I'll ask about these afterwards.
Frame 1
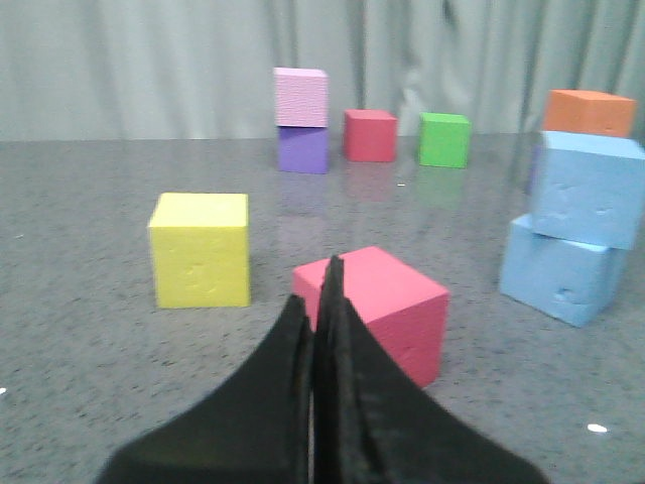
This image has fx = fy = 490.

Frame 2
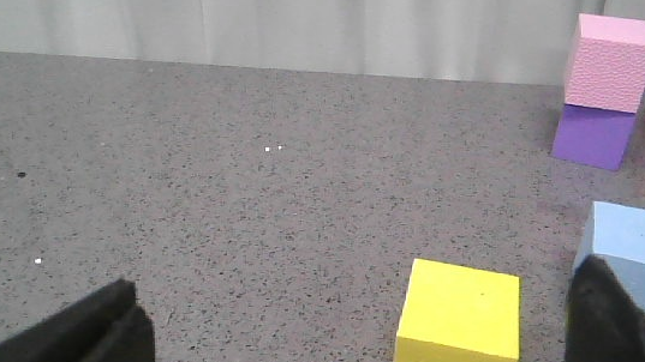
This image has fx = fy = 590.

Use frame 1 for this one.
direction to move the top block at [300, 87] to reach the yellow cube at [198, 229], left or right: left
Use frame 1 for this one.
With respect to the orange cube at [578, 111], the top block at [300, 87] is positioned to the left in the frame.
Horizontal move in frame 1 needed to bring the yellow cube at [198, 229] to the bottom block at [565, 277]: right.
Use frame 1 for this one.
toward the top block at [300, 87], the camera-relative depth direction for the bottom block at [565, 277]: farther
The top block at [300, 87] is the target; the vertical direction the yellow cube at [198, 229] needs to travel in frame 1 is up.
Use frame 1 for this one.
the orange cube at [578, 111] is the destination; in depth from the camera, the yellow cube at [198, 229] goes farther
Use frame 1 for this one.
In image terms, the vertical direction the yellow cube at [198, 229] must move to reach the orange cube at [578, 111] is up.
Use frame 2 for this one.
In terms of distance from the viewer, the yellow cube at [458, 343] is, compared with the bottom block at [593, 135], closer.
